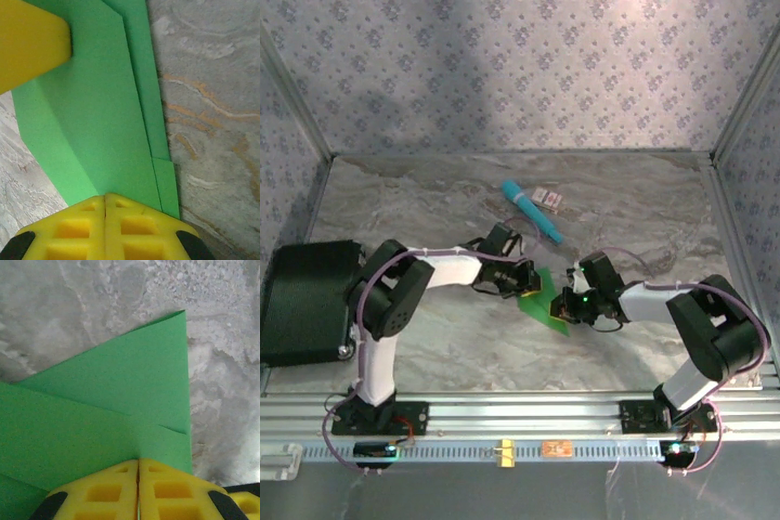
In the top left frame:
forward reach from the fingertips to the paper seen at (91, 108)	0.5 in.
